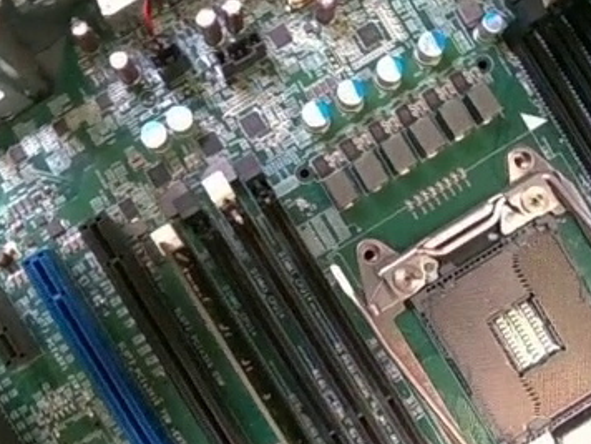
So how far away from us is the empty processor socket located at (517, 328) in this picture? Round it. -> 21 centimeters
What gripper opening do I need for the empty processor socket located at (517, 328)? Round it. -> 5 centimeters
